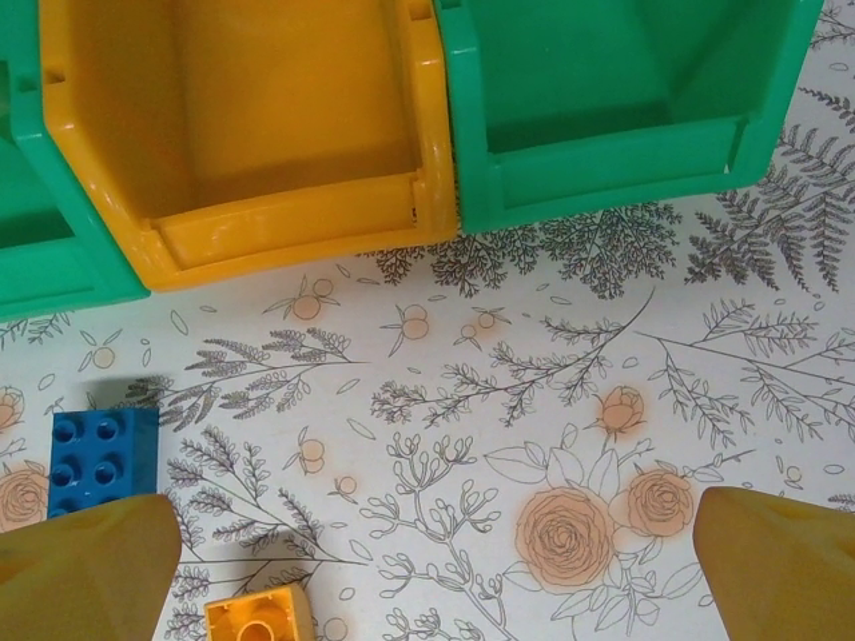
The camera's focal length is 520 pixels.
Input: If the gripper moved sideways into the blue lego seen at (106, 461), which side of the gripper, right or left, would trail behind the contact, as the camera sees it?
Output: right
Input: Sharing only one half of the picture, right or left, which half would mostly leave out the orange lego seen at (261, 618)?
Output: right
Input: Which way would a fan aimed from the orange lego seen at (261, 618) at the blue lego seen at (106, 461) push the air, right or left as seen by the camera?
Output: left
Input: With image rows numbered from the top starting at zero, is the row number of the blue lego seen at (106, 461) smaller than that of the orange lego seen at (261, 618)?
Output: yes
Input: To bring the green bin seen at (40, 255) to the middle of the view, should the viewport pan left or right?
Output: left
